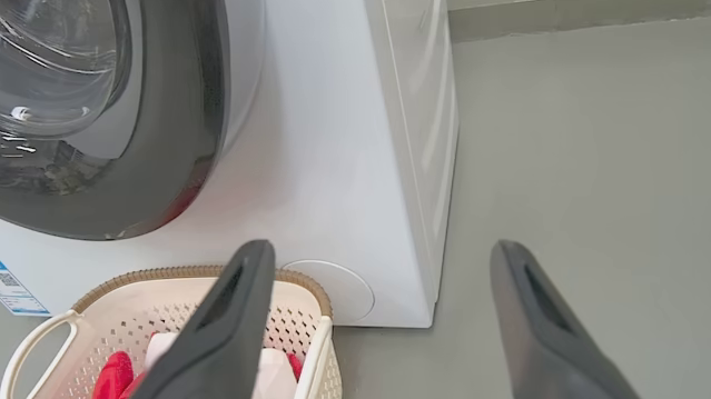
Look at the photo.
closer to viewer pixel (609, 290) vs the door at (177, 101): the door at (177, 101)
depth reading for pixel (375, 242): 51.4 cm
distance camera to pixel (652, 17): 103.9 cm
pixel (664, 316) camera distance: 55.4 cm
nearer to lens (pixel (195, 29) / pixel (517, 70)): pixel (195, 29)
distance camera to pixel (453, 246): 69.8 cm
